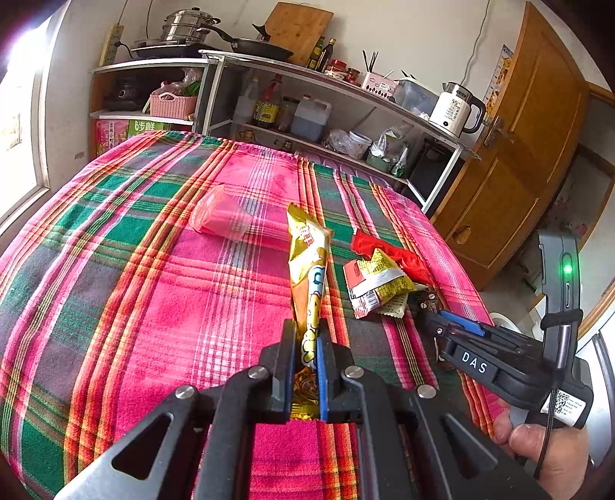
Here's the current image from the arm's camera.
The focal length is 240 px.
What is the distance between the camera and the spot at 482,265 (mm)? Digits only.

1209

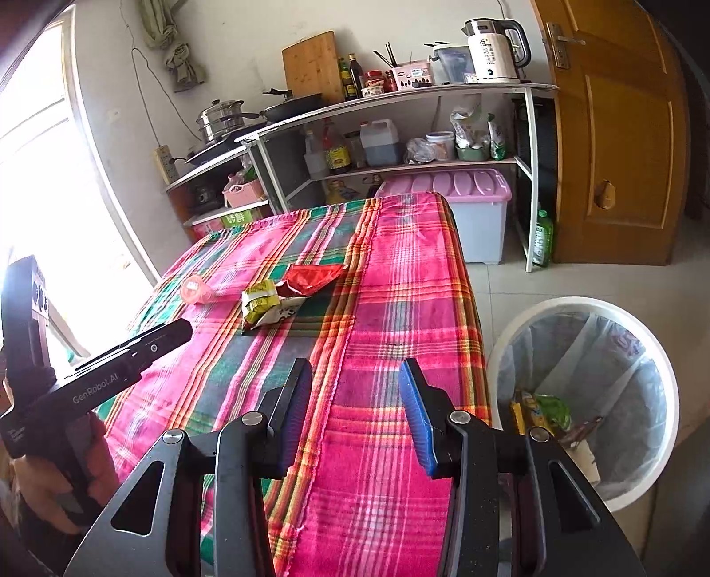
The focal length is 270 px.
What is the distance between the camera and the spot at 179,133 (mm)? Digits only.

1158

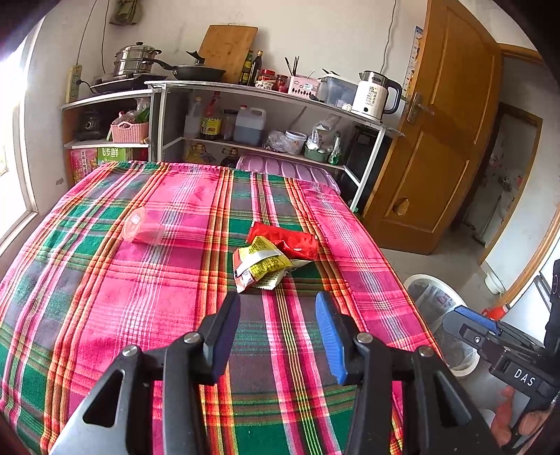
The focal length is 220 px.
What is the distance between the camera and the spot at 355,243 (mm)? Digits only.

333

